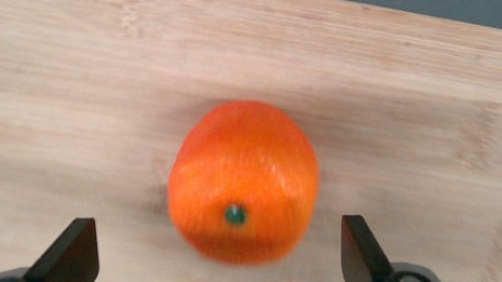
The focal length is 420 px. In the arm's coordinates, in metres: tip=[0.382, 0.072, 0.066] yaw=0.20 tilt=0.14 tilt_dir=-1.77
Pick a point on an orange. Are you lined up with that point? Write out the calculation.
Orange: pixel (242, 189)
Spot straight below the gripper: (222, 234)
Offset right in the image ≈ 0.008 m
Offset up in the image ≈ 0.021 m
Image right, in the arm's axes = (cos(yaw), sin(yaw)) = (cos(0.20), sin(0.20)) = (0.980, 0.199)
Image up, in the arm's axes = (-sin(yaw), cos(yaw)) = (-0.199, 0.980)
Move = offset right * image right + offset up * image up = 0.008 * (0.980, 0.199) + 0.021 * (-0.199, 0.980) = (0.004, 0.022) m
New position = tip + move = (0.382, 0.072) + (0.004, 0.022) = (0.386, 0.094) m
Length of the move = sqrt(0.004^2 + 0.022^2) = 0.022 m
Lined up (within 0.02 m)? 0.022 >= 0.02, so no
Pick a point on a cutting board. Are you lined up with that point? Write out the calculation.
Cutting board: pixel (446, 129)
Spot straight below the gripper: (222, 234)
Offset right in the image ≈ 0.109 m
Offset up in the image ≈ 0.027 m
Image right, in the arm's axes = (cos(yaw), sin(yaw)) = (cos(0.20), sin(0.20)) = (0.980, 0.199)
Image up, in the arm's axes = (-sin(yaw), cos(yaw)) = (-0.199, 0.980)
Move = offset right * image right + offset up * image up = 0.109 * (0.980, 0.199) + 0.027 * (-0.199, 0.980) = (0.101, 0.048) m
New position = tip + move = (0.382, 0.072) + (0.101, 0.048) = (0.483, 0.120) m
Length of the move = sqrt(0.101^2 + 0.048^2) = 0.112 m
Lined up (within 0.02 m)? 0.112 >= 0.02, so no
